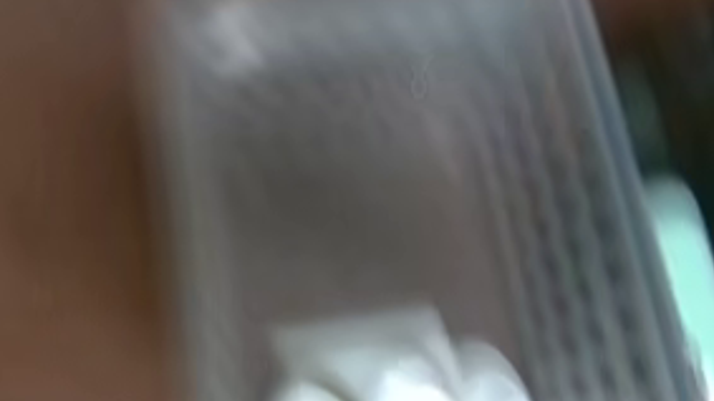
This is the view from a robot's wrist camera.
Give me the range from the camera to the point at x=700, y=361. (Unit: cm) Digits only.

31.1

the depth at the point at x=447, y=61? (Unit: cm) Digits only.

35.8

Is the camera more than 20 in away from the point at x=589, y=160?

No.

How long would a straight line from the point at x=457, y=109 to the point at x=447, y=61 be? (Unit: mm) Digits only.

23

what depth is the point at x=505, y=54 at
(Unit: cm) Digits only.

36.3

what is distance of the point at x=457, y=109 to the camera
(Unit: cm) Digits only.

35.0

